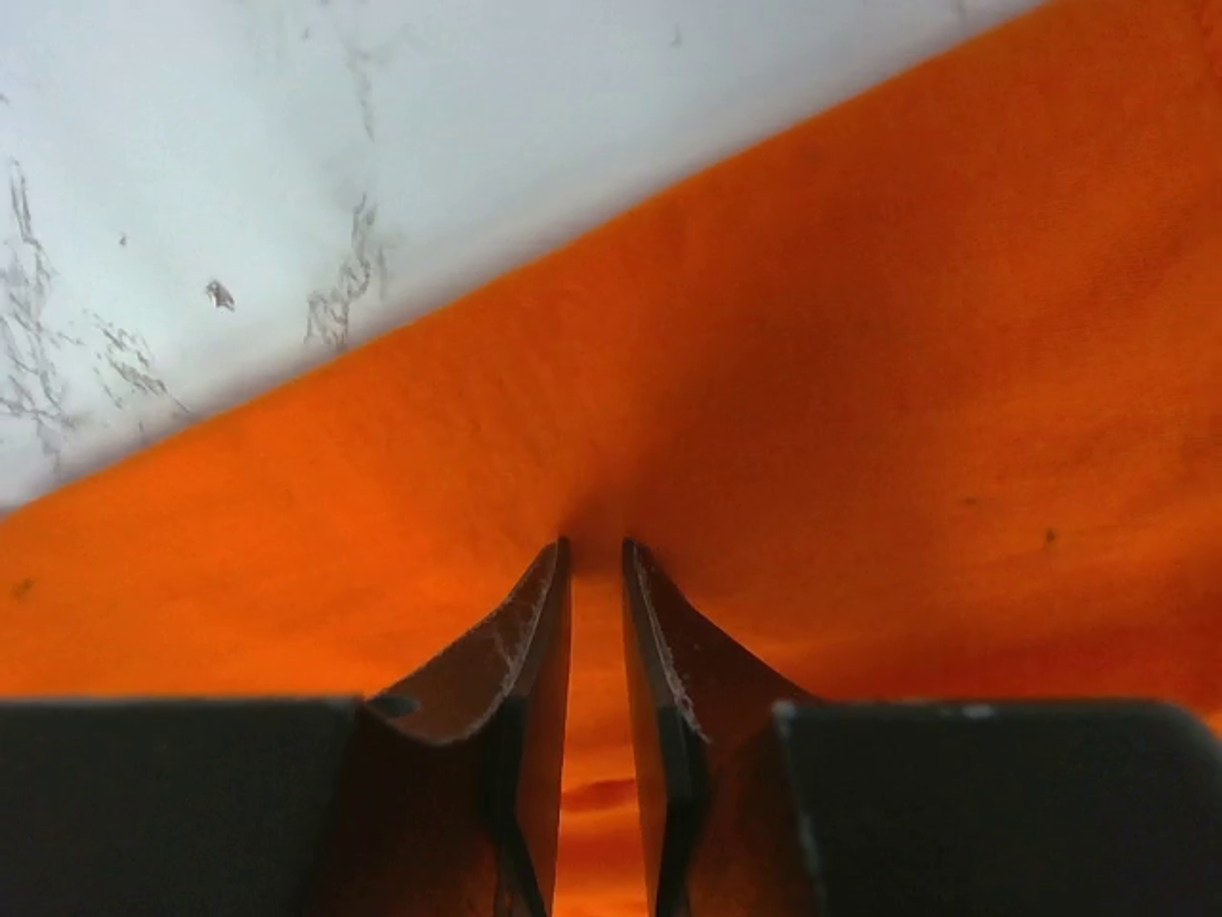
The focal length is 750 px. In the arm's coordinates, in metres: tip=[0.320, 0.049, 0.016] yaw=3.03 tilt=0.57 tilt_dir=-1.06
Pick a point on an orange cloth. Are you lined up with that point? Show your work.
Orange cloth: at (888, 373)
Going straight down, the gripper lands at: (605, 554)
Error right in the image: about 0.048 m
Error up in the image: about 0.044 m
Image right, in the arm's axes = (cos(yaw), sin(yaw)) = (cos(3.03), sin(3.03)) = (-0.994, 0.111)
Image up, in the arm's axes = (-sin(yaw), cos(yaw)) = (-0.111, -0.994)
Move = error right * image right + error up * image up = 0.048 * (-0.994, 0.111) + 0.044 * (-0.111, -0.994) = (-0.053, -0.038) m
Goal = tip + move = (0.320, 0.049) + (-0.053, -0.038) = (0.267, 0.011) m
Length of the move = sqrt((-0.053)^2 + (-0.038)^2) = 0.065 m
Lined up (within 0.02 m)? 0.065 >= 0.02, so no
